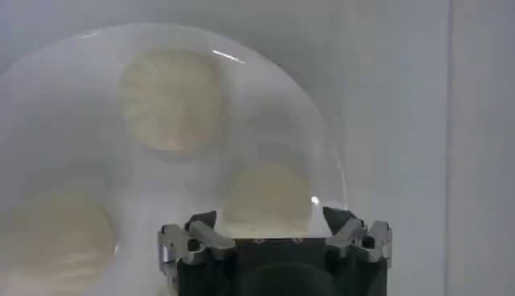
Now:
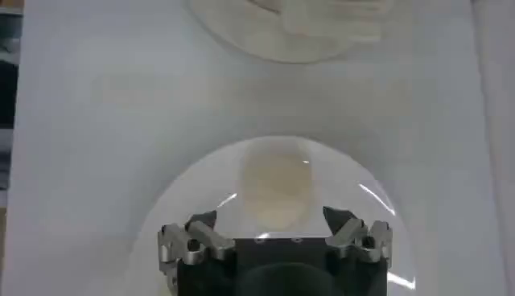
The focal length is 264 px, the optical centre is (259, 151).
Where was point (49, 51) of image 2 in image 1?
out of view
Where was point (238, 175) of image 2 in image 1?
[118, 78]
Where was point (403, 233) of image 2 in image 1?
[337, 170]
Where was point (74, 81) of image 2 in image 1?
out of view
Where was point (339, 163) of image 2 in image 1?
[261, 74]
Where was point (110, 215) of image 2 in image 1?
out of view
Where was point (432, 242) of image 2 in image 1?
[371, 185]
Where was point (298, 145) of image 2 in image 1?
[206, 42]
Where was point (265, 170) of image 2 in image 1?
[158, 74]
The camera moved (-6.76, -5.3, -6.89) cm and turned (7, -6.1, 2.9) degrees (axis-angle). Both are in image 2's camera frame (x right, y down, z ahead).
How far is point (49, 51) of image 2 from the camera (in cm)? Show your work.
In image 1: out of view, so can't triangulate
Estimated depth ≈ 28.8 cm
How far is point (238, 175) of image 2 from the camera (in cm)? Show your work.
In image 1: (118, 78)
Lens distortion: small
With the camera's turn undone = (118, 78) rotated by (-7, 6.1, -2.9) degrees = (153, 120)
Parallax in x = 153 - 238 = -85 px
Pixels from centre = 153 - 259 = -106 px
Depth = (focal length × move right - pixels from centre × move ahead) / parallax = (264 × (-6.76) - (-106) × (-6.89)) / (-85) = (-1784.64 - 730.34) / (-85) = -2514.98 / (-85) = 29.6 cm
